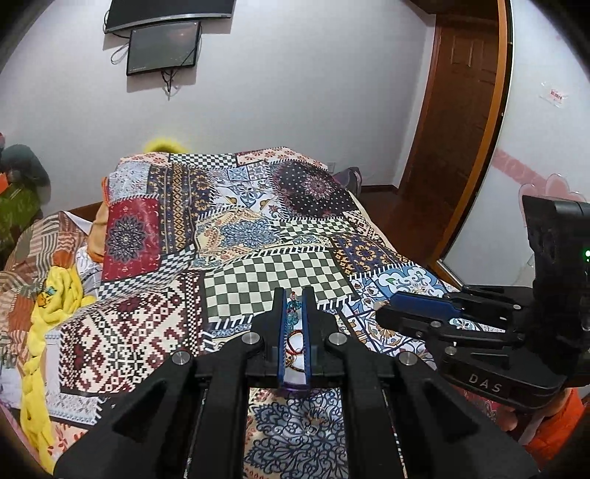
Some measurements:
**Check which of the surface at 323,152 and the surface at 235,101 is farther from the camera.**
The surface at 323,152

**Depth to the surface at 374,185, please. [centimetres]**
Around 211 cm

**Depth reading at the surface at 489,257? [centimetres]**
Around 86 cm

